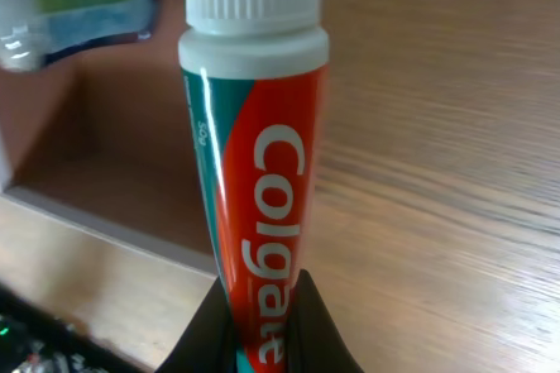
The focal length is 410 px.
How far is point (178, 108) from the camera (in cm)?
29.7
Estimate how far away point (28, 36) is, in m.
0.19
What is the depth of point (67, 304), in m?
0.50
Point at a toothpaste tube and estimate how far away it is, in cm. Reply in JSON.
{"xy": [255, 46], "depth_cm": 5.3}
